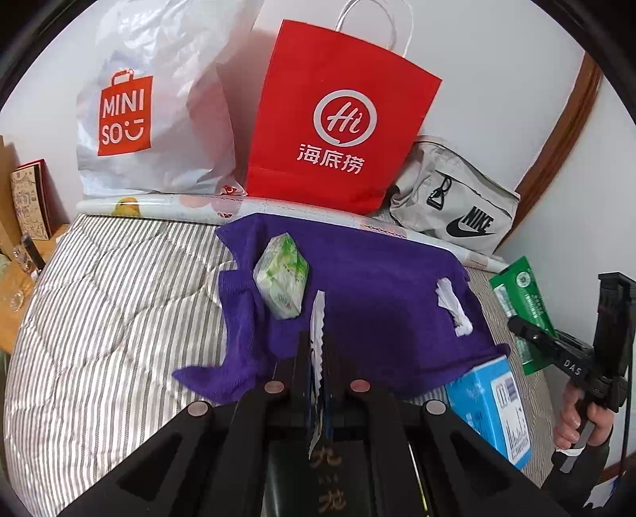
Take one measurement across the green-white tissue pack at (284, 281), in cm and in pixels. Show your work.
True size ≈ 6.9 cm
Opposite edges: (266, 247), (301, 310)
Size in the image = √((301 - 266)² + (310 - 247)²) = 72 px
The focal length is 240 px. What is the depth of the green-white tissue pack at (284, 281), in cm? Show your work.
Distance from the camera = focal length × true size / size in the image = 240 × 6.9 / 72 = 23.0 cm
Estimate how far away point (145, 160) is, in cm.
21.1
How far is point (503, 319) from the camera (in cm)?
38.2
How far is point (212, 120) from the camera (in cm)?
23.4
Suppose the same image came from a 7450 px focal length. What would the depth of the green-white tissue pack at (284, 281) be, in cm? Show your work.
Distance from the camera = focal length × true size / size in the image = 7450 × 6.9 / 72 = 714.0 cm
